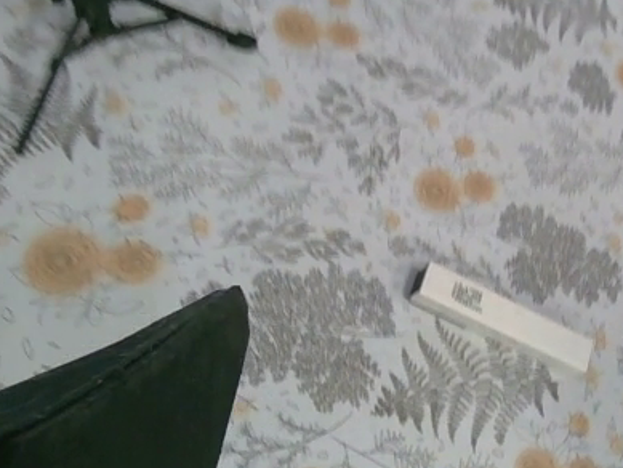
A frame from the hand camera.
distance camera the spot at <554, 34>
Around 67.1 centimetres.
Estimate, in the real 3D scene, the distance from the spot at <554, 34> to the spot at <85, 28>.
Around 43.3 centimetres.
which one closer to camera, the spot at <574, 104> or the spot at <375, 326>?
The spot at <375, 326>.
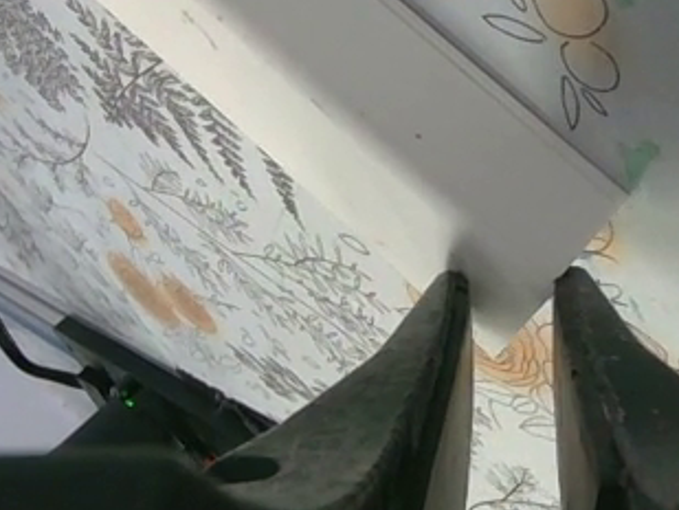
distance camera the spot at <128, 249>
Around 37.4 centimetres.
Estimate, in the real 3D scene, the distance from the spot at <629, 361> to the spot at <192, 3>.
Around 8.9 centimetres.
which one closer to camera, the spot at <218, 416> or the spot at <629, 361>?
The spot at <629, 361>.
